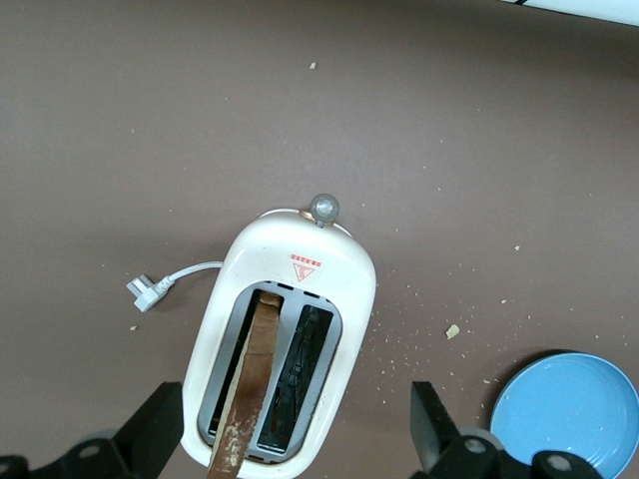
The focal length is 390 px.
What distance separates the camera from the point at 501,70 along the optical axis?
1.481 ft

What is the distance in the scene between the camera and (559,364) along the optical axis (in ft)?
1.599

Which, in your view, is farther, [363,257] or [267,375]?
[363,257]

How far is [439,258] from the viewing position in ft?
1.549

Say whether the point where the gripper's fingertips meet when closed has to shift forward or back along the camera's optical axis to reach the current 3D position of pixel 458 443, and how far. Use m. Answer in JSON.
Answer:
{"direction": "back", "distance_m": 0.058}

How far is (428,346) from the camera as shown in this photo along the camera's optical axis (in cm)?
48.3

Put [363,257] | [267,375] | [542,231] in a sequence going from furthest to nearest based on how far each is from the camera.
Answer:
[542,231] > [363,257] > [267,375]

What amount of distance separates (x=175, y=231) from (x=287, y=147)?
162 millimetres

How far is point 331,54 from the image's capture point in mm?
438

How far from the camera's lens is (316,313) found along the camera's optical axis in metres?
0.315

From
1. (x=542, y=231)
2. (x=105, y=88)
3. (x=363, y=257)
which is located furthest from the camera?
(x=542, y=231)

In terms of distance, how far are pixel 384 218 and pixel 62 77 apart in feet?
1.293

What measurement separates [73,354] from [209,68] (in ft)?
1.220

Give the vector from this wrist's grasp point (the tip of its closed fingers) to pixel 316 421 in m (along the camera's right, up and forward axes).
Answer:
(0.005, -0.082, 0.148)

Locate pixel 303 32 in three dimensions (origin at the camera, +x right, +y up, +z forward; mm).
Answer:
(-22, 238, 433)

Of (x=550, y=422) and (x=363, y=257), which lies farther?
(x=550, y=422)

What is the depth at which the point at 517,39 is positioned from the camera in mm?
449

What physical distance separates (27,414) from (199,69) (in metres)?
0.458

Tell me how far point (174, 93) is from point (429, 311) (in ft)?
1.296

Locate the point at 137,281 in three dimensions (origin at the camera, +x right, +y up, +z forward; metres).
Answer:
(-0.208, -0.043, 0.432)

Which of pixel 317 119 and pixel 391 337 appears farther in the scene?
pixel 391 337

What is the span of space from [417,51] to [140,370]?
1.642 feet

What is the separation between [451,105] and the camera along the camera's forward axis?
452mm

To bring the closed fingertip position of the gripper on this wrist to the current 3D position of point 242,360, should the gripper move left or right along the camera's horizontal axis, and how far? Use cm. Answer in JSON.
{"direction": "left", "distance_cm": 4.2}

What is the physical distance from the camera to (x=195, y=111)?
0.435m

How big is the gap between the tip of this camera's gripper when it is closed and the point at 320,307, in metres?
0.145

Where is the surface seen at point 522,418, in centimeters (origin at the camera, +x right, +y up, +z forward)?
(25.9, -22.7, 49.6)
